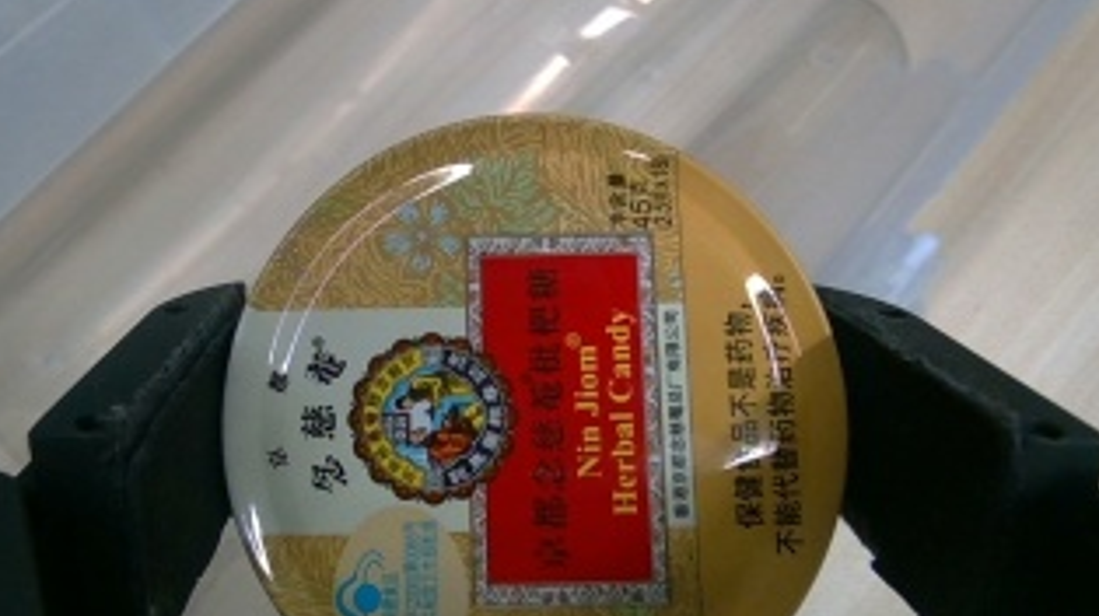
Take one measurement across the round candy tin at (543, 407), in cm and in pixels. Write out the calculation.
True span ≈ 6.5 cm
Opposite edges: (229, 407), (841, 407)
Span in the image = 841 - 229 = 612 px
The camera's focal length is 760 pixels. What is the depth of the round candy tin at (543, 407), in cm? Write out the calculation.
Depth = focal length × true span / span in the image = 760 × 6.5 / 612 = 8.1 cm
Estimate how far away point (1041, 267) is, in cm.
24.0
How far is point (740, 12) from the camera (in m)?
0.27
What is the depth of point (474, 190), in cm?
8.2
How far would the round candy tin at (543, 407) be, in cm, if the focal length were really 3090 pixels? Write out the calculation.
Depth = focal length × true span / span in the image = 3090 × 6.5 / 612 = 32.8 cm
